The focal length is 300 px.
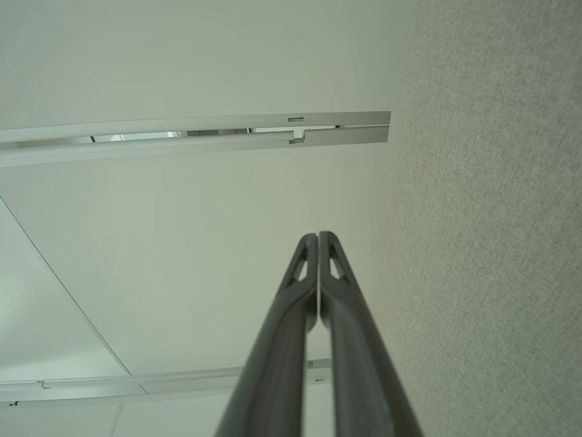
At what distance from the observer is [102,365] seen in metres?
1.230

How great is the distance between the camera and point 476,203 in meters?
0.196

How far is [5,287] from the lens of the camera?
976mm

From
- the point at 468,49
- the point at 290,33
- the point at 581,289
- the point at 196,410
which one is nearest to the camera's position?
the point at 581,289

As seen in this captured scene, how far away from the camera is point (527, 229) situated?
0.154 m

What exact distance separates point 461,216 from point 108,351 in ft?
4.538

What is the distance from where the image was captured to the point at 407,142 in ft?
1.042

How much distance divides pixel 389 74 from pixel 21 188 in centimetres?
95.5

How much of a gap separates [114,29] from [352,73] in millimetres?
485

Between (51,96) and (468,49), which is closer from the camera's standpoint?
(468,49)

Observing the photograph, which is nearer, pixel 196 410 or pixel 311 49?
pixel 311 49

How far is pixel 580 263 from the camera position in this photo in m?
0.126

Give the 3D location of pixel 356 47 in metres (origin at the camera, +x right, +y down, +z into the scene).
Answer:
(0.136, -0.356, 0.608)

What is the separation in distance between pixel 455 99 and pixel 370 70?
480mm

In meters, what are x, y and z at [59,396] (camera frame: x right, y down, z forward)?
(-1.011, 0.779, 1.321)

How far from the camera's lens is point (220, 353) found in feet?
4.052

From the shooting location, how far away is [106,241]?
35.24 inches

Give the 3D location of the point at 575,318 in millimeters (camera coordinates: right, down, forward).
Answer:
(134, 47, 130)

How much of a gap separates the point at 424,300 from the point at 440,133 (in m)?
0.157

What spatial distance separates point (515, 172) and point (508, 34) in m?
0.078

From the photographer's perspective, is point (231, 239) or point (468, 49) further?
point (231, 239)

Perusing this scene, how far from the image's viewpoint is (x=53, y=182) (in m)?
0.784

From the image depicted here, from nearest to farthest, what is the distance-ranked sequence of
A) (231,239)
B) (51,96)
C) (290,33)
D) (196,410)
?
(290,33) < (51,96) < (231,239) < (196,410)
